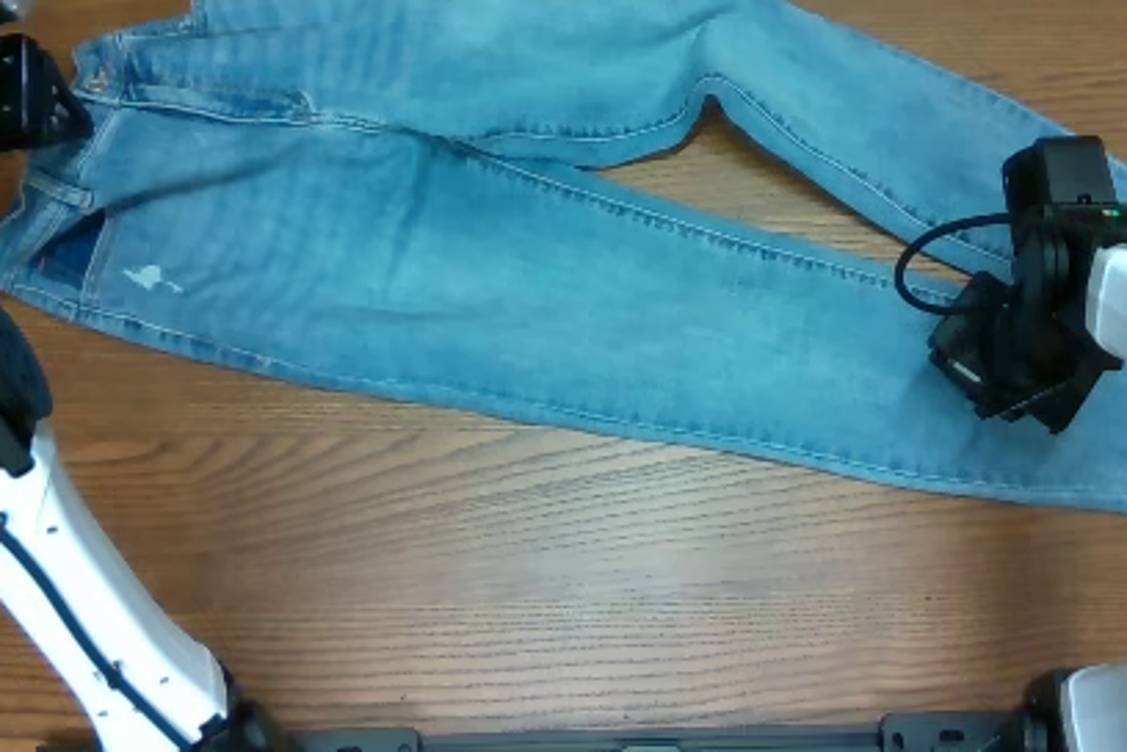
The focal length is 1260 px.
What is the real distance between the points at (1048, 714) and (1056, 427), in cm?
18.3
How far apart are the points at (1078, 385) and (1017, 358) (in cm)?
7.1
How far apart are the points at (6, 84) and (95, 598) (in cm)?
35.2
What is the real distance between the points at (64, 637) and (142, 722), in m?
0.068
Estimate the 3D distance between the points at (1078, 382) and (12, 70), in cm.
71.2
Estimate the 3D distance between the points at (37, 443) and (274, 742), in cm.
23.1
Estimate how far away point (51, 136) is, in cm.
82.9
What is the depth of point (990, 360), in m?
0.808
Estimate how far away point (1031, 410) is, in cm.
81.0
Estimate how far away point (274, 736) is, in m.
0.717
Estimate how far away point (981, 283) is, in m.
0.843
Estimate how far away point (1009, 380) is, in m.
0.803
